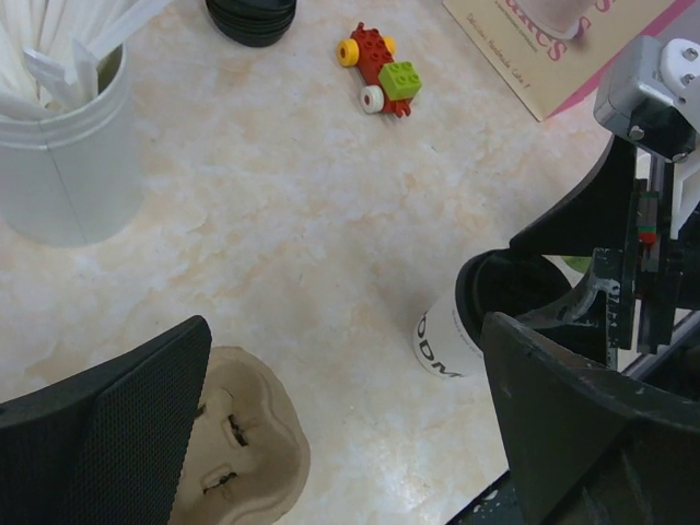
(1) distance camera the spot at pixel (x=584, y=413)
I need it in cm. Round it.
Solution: 9
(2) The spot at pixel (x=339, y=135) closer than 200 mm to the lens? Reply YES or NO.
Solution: NO.
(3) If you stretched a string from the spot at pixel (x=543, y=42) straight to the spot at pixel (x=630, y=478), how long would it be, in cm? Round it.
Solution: 59
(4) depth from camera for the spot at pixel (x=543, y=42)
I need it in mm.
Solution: 555
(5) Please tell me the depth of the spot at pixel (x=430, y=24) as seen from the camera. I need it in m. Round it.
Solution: 0.60
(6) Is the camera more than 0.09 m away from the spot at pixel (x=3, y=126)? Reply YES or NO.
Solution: YES.
